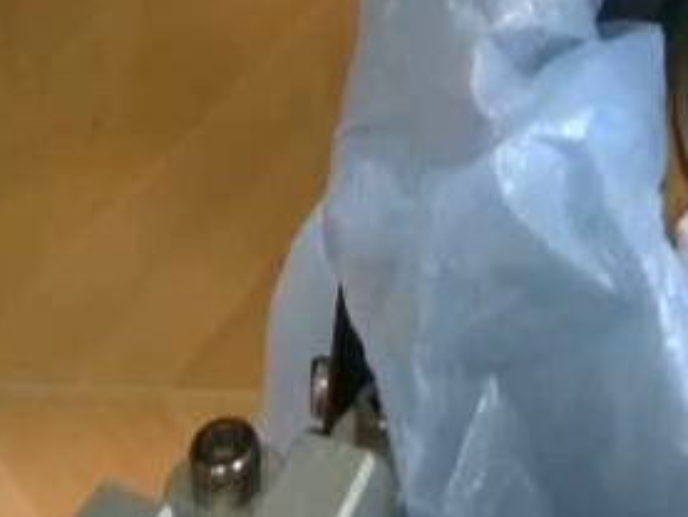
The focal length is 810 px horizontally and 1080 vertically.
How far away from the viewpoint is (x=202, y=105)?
36.14 inches

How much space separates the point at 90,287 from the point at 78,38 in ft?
0.693

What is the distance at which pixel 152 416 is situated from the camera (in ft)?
2.721

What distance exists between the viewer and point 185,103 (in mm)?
913

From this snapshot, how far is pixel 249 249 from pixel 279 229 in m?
0.037

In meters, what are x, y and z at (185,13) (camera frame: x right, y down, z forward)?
(-0.179, -0.210, 0.937)

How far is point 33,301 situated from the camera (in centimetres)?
82.6

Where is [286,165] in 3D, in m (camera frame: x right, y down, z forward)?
(-0.061, -0.079, 0.926)

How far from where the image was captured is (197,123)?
911mm

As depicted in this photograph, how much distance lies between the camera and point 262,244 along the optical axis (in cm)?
89.6

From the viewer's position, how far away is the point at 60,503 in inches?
31.03

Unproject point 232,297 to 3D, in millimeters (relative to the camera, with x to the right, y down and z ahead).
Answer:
(-115, 31, 875)

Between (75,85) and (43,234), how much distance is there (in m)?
0.130

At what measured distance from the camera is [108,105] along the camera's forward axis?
35.07 inches

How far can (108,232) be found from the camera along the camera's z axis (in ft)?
2.820
